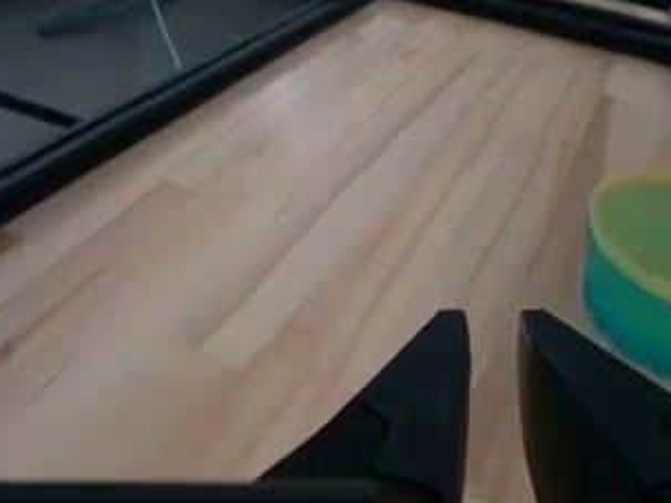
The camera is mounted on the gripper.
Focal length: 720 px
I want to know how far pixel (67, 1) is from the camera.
336.4 centimetres
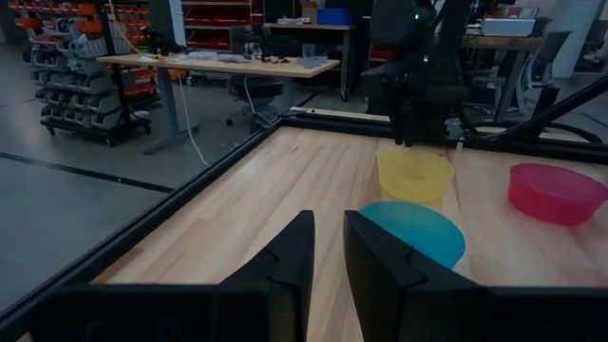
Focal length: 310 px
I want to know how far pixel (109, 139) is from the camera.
317.2 centimetres
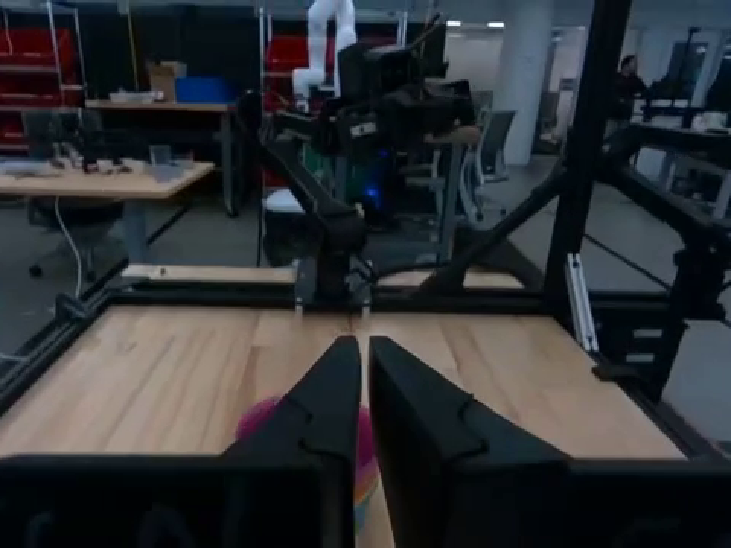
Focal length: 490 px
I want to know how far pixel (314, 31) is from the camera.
234.8 centimetres
